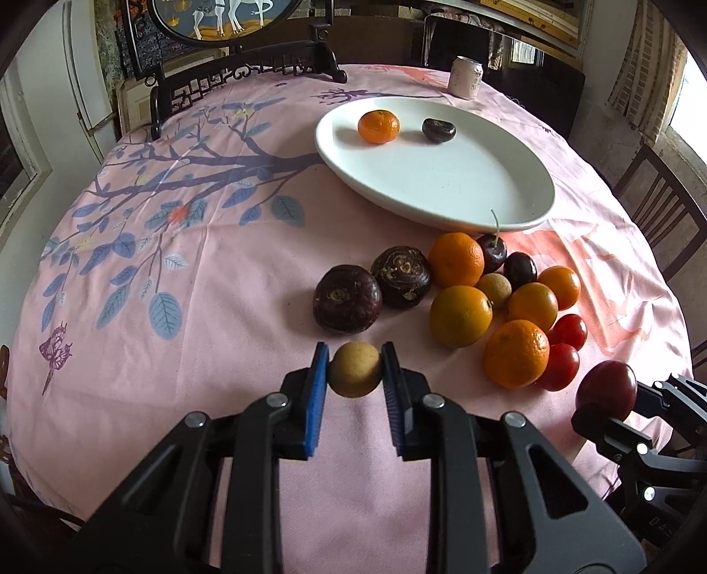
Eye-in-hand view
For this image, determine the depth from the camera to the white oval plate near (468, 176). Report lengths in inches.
about 9.8 inches
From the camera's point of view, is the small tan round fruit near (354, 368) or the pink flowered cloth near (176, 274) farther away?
the pink flowered cloth
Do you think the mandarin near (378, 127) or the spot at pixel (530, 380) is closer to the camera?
the spot at pixel (530, 380)
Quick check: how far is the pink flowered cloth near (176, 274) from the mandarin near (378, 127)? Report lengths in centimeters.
about 23.2 centimeters
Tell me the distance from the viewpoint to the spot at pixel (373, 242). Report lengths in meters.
about 0.200 meters
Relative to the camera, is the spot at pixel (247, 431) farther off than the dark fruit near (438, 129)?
no
